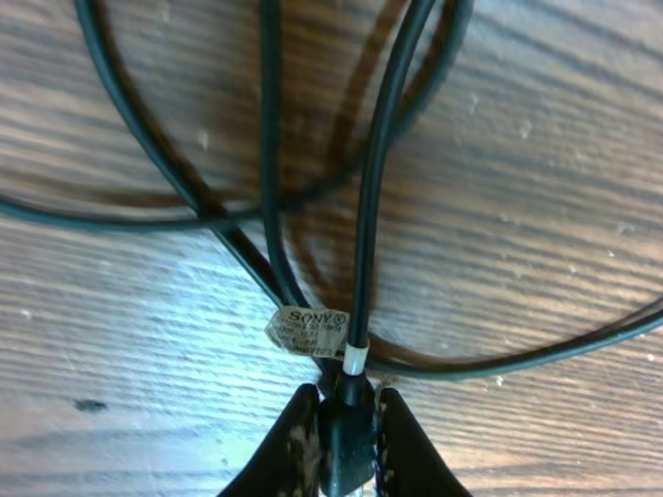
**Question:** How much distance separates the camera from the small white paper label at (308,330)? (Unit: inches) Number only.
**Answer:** 4.1

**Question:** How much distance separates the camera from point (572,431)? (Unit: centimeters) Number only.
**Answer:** 13.3

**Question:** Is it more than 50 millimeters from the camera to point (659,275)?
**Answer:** yes

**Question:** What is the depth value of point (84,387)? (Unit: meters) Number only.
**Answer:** 0.120

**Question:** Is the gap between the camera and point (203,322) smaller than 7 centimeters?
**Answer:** no

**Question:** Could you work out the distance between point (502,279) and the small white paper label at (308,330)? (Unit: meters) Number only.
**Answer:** 0.048

